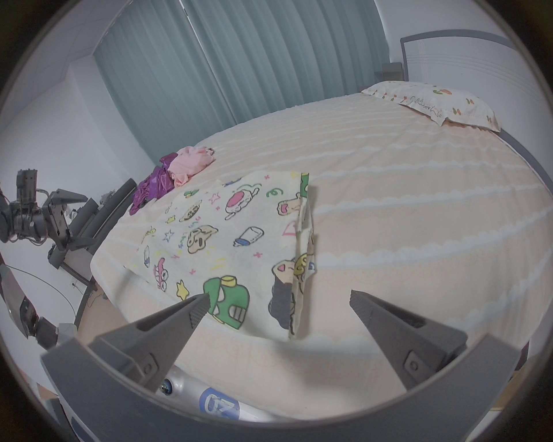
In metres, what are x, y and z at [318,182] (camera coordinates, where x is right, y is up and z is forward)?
(0.068, 0.064, 0.232)

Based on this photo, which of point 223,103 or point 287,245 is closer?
point 287,245

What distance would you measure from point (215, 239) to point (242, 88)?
1671mm

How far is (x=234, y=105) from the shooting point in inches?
50.21

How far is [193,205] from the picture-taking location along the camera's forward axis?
246mm

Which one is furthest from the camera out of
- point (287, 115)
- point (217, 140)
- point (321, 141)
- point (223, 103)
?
point (223, 103)

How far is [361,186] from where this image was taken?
0.640ft

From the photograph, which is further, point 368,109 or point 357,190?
point 368,109

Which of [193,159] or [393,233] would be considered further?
[193,159]

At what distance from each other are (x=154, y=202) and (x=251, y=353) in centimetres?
66.1

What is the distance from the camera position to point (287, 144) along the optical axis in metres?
0.386

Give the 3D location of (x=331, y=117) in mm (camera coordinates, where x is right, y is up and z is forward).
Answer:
(213, 398, 478)

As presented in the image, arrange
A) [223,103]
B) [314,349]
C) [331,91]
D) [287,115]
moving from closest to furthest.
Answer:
[314,349] < [287,115] < [331,91] < [223,103]

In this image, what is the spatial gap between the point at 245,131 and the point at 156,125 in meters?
1.712

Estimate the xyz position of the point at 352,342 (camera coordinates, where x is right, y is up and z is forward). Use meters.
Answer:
(0.058, -0.092, 0.086)

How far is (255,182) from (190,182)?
38.9cm

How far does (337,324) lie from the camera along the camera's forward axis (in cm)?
10.0

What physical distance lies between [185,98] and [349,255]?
206.6cm

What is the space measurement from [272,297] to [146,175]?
2.771 metres

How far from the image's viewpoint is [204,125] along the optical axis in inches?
57.18

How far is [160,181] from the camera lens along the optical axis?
0.516m

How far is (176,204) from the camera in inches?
10.96

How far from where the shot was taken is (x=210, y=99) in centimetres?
122.2
